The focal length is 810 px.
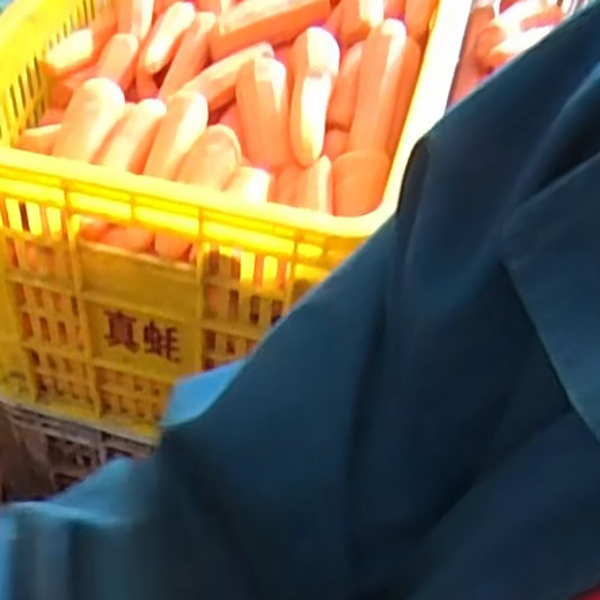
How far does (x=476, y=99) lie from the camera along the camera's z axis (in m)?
0.24

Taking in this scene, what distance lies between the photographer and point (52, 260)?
64.1 cm

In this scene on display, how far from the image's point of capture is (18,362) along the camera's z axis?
0.73 meters

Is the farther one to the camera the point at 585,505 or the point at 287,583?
the point at 287,583

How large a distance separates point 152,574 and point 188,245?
13.21 inches

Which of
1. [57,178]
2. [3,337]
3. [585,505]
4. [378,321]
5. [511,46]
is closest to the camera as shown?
[585,505]

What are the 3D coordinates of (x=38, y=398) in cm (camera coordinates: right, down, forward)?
(-25.1, 9.4, 75.3)

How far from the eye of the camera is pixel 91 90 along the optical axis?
2.215ft

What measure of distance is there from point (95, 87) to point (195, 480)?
0.47 meters

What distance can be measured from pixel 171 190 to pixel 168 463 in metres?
0.29

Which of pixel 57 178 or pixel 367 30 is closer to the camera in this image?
pixel 57 178

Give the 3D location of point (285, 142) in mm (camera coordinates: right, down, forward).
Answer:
(-14, -130, 708)

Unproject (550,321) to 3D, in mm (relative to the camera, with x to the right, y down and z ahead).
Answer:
(62, 6, 214)

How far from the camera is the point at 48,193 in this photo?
565 mm

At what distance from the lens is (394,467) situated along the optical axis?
277 mm

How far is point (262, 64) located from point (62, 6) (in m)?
0.25

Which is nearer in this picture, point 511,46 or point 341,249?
point 341,249

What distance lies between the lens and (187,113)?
0.67 metres

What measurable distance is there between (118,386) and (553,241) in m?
0.56

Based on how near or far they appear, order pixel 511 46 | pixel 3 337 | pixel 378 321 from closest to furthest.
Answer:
pixel 378 321 → pixel 3 337 → pixel 511 46

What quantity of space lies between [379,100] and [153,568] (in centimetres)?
52.2

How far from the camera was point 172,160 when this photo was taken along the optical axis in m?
0.64

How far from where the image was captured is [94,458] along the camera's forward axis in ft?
2.57
